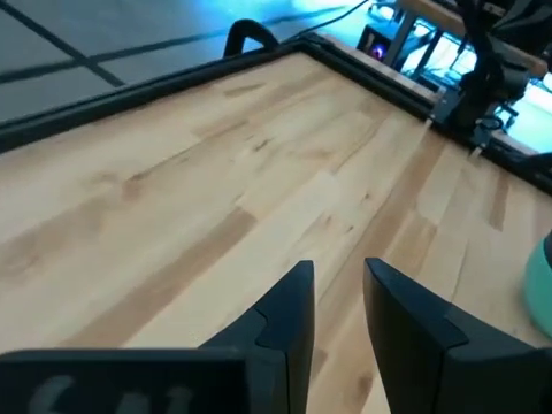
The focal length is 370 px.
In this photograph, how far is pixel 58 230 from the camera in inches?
13.09

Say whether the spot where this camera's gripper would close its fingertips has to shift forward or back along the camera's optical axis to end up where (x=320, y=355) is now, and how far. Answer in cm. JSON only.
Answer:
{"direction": "forward", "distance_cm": 20.6}

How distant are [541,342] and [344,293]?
239 millimetres

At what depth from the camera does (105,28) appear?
8.092ft

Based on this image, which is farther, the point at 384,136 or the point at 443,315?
the point at 384,136

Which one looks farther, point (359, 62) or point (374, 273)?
point (359, 62)

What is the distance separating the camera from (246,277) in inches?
13.82

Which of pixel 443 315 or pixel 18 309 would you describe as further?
pixel 18 309

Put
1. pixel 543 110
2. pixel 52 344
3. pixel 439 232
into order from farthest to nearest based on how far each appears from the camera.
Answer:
pixel 543 110 → pixel 439 232 → pixel 52 344

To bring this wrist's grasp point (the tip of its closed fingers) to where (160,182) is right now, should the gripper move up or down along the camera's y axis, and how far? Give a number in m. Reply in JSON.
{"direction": "up", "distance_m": 0.047}

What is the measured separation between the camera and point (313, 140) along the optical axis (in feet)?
1.824

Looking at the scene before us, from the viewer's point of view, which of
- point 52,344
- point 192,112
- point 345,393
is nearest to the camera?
point 52,344

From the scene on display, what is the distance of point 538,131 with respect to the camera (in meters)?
3.108

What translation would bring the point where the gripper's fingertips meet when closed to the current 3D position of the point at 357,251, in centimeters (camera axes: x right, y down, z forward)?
(7.4, 3.0, 30.6)

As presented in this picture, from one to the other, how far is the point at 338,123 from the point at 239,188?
0.856 ft

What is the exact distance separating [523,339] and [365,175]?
279 mm

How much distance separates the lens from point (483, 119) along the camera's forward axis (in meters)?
0.675

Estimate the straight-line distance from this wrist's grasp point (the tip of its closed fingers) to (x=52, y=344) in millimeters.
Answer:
247

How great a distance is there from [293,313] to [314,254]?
0.327 meters

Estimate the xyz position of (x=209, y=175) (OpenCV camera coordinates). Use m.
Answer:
(-0.075, -0.036, 0.436)

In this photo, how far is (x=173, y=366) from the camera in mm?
35

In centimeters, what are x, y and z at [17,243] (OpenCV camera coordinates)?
(-20.8, 2.9, 31.4)

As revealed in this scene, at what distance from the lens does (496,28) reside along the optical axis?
46.7cm

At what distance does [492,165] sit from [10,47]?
2.354 meters

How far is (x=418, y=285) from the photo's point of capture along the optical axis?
82mm

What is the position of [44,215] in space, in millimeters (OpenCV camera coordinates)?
(-202, 8, 339)
